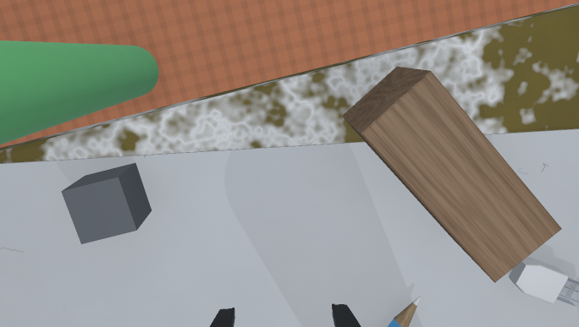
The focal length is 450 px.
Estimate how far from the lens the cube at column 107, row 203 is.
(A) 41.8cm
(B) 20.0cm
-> (B)
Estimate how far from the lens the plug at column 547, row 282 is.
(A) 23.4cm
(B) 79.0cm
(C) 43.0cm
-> (A)
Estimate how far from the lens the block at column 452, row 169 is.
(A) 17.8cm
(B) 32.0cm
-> (A)
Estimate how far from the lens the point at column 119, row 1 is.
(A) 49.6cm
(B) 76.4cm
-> (B)
